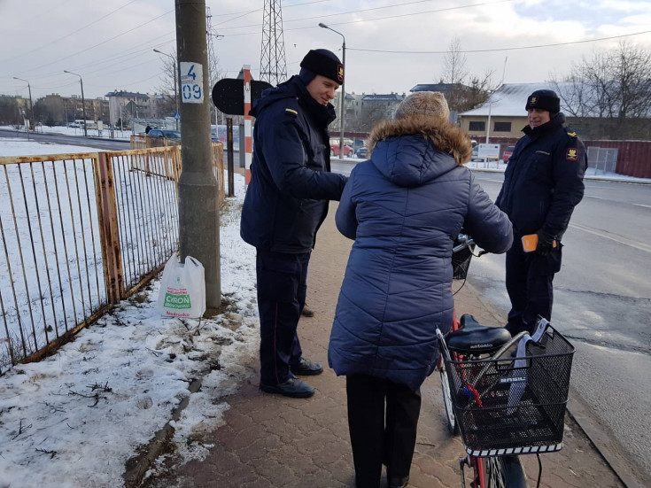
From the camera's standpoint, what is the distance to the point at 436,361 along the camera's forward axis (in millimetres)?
1952

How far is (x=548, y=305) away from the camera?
3.56 m

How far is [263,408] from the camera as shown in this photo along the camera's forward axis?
297 centimetres

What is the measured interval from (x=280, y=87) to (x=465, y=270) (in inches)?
60.8

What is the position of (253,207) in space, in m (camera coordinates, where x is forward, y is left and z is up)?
(2.87, 0.45, 0.23)

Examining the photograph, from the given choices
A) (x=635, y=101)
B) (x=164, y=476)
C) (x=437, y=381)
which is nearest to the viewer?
(x=164, y=476)

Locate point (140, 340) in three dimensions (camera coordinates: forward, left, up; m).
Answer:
(3.60, 1.45, -0.76)

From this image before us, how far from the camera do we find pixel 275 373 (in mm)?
3098

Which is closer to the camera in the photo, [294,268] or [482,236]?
[482,236]

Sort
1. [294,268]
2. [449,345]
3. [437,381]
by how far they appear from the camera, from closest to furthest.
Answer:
[449,345], [294,268], [437,381]

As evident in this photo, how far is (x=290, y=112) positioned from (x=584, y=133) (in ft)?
153

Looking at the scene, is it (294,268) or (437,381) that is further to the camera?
(437,381)

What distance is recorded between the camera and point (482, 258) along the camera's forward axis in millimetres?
7863

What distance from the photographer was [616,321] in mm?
4898

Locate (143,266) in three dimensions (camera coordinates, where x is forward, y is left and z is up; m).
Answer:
(5.45, 2.16, -0.26)

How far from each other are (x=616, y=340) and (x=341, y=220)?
3742 millimetres

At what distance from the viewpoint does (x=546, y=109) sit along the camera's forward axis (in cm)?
348

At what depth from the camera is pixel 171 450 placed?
8.23 feet

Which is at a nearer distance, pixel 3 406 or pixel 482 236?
pixel 482 236

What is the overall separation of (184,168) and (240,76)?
5.29 m

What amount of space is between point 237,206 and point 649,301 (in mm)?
8065

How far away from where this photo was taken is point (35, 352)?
3250mm

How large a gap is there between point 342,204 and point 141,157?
14.3 ft
